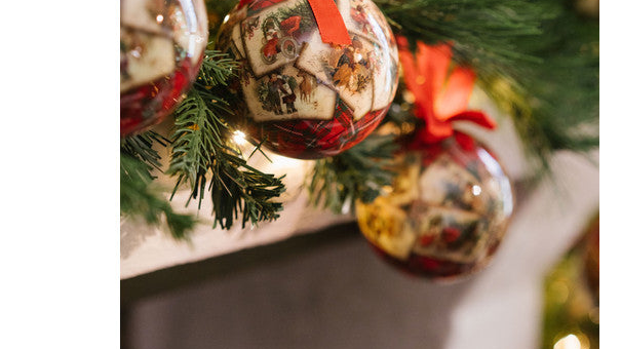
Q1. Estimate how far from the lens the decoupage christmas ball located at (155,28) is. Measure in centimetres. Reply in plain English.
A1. The distance from the camera to the decoupage christmas ball located at (155,28) is 33.0cm.

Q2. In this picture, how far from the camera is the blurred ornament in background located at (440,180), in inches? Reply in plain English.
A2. Looking through the camera, the blurred ornament in background located at (440,180) is about 18.8in away.

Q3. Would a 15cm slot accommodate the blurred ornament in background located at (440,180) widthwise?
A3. yes

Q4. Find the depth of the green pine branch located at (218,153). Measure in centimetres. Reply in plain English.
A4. In this image, the depth of the green pine branch located at (218,153) is roughly 38.2cm.

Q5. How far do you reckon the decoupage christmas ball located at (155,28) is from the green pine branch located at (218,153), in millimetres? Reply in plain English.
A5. Taking depth into account, the decoupage christmas ball located at (155,28) and the green pine branch located at (218,153) are 73mm apart.

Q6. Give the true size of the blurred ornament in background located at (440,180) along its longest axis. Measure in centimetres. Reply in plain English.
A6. Taking its longest dimension, the blurred ornament in background located at (440,180) measures about 11.6cm.

